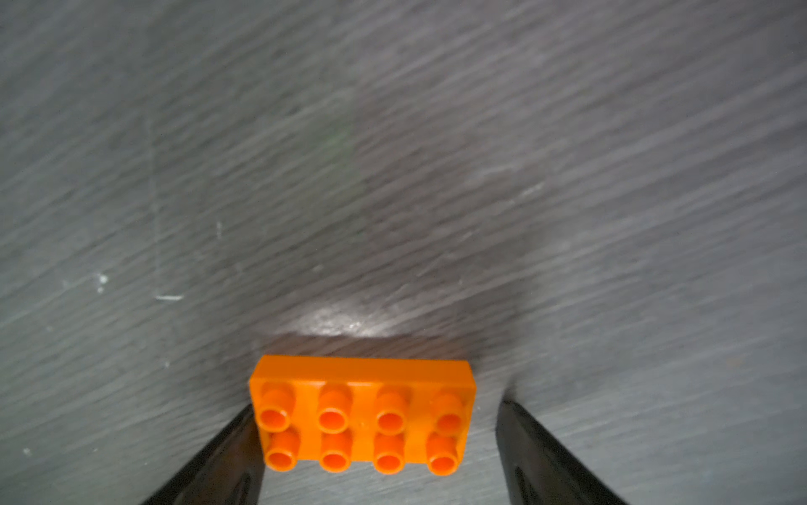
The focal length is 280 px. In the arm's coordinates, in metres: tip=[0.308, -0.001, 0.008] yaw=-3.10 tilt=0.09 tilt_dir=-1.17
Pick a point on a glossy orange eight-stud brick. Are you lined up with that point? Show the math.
Glossy orange eight-stud brick: at (363, 415)
Where the gripper would land: (394, 415)
Error right in the picture ≈ -0.008 m
Error up in the picture ≈ 0.013 m
Picture right, in the arm's axes = (cos(yaw), sin(yaw)) = (cos(-3.10), sin(-3.10)) = (-0.999, -0.042)
Picture up, in the arm's axes = (-sin(yaw), cos(yaw)) = (0.042, -0.999)
Move = error right · picture right + error up · picture up = -0.008 · (-0.999, -0.042) + 0.013 · (0.042, -0.999) = (0.009, -0.013) m
New position = tip + move = (0.308, -0.001) + (0.009, -0.013) = (0.317, -0.014) m
Length of the move = √(0.009² + (-0.013)²) = 0.016 m
Lined up (within 0.02 m)? 0.016 < 0.02, so yes
